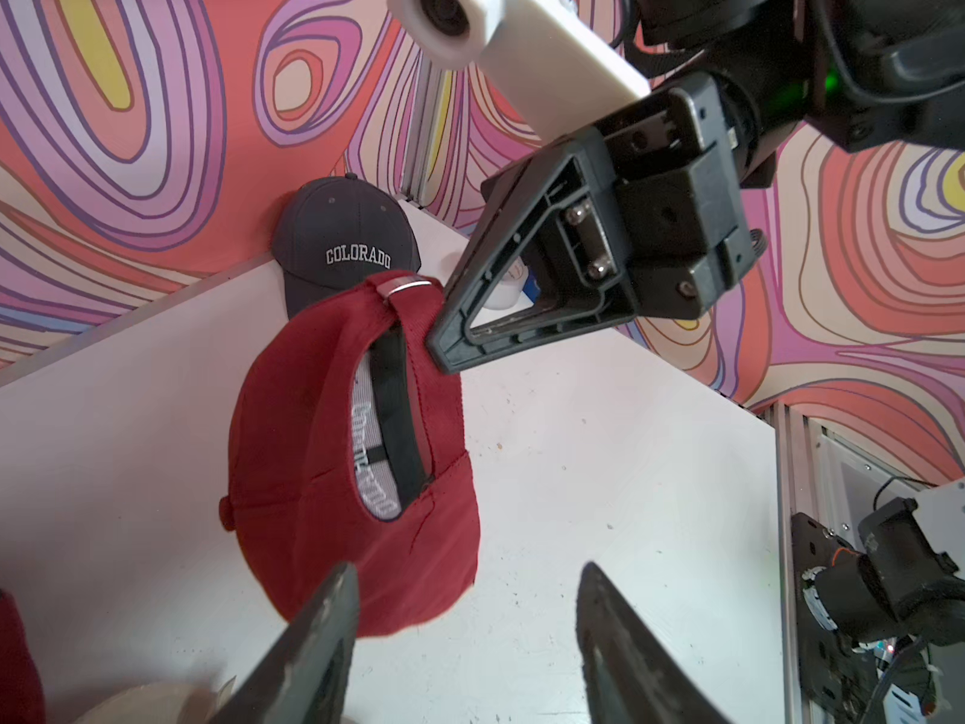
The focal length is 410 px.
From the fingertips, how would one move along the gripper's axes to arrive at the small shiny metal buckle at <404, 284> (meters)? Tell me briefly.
0.022 m left, 0.041 m up and 0.088 m forward.
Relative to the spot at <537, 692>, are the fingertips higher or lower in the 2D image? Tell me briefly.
In the 2D image, the fingertips appear higher than the spot at <537, 692>.
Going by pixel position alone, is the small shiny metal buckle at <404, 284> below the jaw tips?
No.
